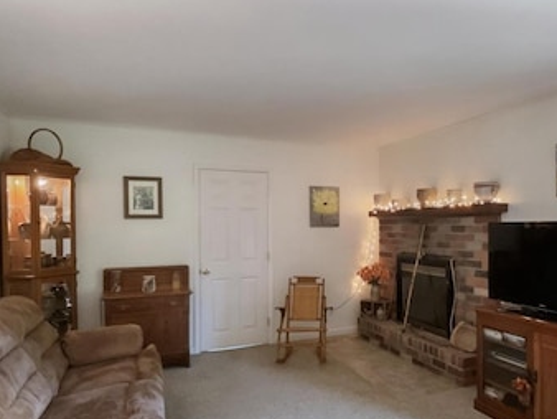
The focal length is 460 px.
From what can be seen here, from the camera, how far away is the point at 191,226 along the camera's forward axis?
5.15 meters

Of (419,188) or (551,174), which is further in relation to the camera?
(419,188)

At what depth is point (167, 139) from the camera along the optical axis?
16.8 feet

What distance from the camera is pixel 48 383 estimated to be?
2.72m

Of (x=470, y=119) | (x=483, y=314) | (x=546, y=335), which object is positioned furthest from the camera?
(x=470, y=119)

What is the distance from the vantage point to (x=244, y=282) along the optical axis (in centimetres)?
531

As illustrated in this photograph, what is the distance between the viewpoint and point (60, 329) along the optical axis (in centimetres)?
436

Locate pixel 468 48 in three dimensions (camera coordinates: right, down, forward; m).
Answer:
(1.09, -0.91, 2.55)

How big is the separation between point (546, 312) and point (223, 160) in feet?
11.8

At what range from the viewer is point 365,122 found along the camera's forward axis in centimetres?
442

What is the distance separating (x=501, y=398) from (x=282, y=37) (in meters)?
2.76

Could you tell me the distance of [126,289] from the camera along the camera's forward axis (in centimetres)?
478

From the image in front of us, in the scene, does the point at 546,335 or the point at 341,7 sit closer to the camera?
the point at 341,7

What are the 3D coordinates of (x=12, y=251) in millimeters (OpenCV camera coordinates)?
(-2170, 372, 4134)

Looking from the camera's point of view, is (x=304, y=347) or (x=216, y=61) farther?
(x=304, y=347)

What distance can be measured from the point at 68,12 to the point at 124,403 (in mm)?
1996

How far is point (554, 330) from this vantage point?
2580 mm

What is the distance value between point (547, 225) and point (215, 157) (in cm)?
350

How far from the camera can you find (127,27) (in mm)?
2518

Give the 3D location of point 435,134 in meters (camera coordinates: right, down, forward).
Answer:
(1.66, -0.77, 4.67)

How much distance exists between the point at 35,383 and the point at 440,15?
2808 millimetres

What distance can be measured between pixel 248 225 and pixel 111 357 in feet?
7.61

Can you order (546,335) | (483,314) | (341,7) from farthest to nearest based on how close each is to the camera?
(483,314) > (546,335) > (341,7)
